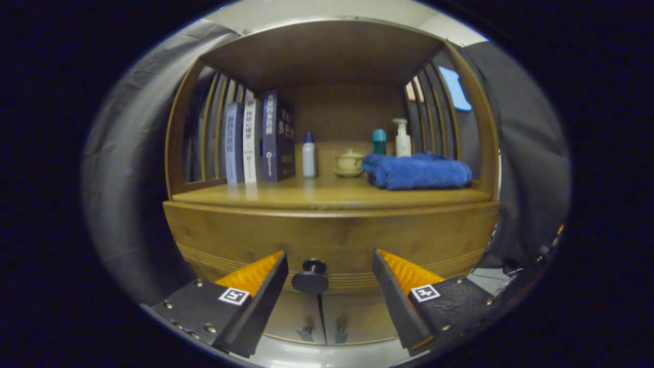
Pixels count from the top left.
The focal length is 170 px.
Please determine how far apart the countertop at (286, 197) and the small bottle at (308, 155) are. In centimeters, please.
~23.8 cm.
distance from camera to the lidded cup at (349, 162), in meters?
~0.409 m.
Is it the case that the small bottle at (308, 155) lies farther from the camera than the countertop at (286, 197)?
Yes.
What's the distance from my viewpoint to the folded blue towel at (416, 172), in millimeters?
~220 mm.
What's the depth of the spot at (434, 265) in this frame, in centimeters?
~17.2 cm.
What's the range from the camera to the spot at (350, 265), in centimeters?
~17.4 cm.
